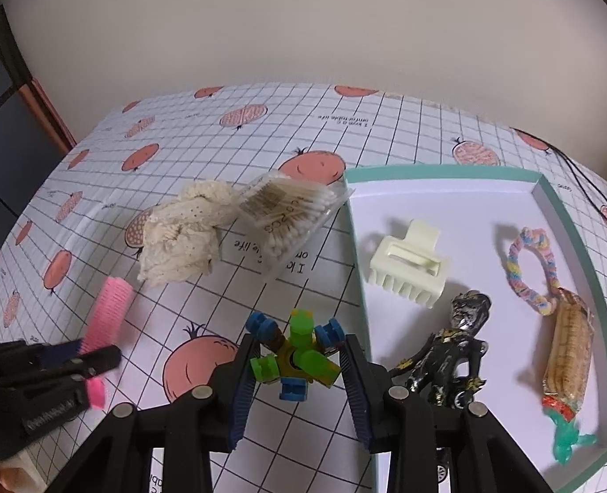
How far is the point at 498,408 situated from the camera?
12.6 cm

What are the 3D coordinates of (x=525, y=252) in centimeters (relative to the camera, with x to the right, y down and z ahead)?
(20.1, 0.0, 18.7)

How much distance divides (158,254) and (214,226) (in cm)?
5.3

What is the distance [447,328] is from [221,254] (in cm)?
19.0

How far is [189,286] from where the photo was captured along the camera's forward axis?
0.707ft

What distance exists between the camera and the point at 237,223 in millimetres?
246

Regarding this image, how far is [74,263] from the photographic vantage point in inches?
10.17

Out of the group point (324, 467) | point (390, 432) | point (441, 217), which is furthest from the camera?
point (441, 217)

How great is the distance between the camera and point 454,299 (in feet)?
0.52

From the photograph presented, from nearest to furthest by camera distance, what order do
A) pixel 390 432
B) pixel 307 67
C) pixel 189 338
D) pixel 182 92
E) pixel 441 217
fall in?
pixel 390 432 < pixel 189 338 < pixel 441 217 < pixel 307 67 < pixel 182 92

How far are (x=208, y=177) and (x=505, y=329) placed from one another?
326 mm

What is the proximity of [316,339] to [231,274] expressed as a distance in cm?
13.0

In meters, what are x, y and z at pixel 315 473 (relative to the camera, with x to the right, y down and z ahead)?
(0.009, 0.141, 0.127)

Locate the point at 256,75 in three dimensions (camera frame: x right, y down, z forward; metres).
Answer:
(-0.088, -0.336, 0.449)

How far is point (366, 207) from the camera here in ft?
0.76

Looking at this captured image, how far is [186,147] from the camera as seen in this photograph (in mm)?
345

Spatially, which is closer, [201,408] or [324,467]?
[201,408]

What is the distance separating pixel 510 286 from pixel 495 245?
0.132ft

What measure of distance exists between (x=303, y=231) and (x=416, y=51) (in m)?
0.38

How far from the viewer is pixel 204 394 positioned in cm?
7.1

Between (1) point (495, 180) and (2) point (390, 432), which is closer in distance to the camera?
(2) point (390, 432)

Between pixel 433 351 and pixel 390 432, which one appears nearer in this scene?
pixel 390 432

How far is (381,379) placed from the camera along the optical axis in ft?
0.27
